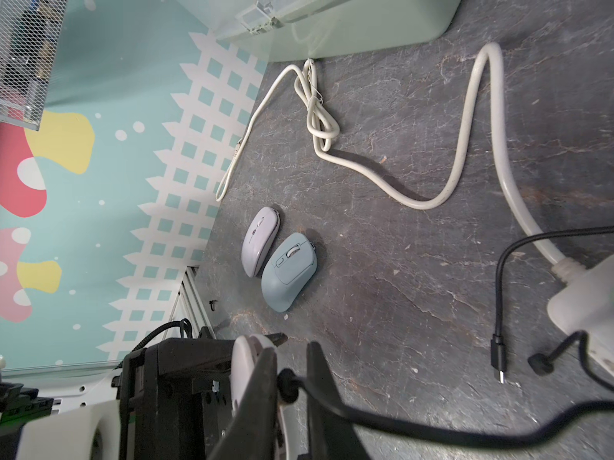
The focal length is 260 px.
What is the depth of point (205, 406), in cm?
17.5
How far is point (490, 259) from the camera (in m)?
0.19
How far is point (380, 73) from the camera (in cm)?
30.7
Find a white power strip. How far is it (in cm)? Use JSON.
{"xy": [583, 307], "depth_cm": 13.2}
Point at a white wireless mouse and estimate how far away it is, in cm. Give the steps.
Position in the image: (265, 224)
Opposite edges: (244, 270), (272, 209)
Size in the image = √((272 - 244)² + (270 - 209)²) = 67 px
Actual size ≈ 10.7 cm
Depth = focal length × actual size / size in the image = 260 × 10.7 / 67 = 41.5 cm
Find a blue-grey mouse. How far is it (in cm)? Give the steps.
Position in the image: (291, 265)
Opposite edges: (265, 301), (309, 241)
Size in the image = √((309 - 265)² + (301 - 241)²) = 74 px
Actual size ≈ 9.7 cm
Depth = focal length × actual size / size in the image = 260 × 9.7 / 74 = 34.1 cm
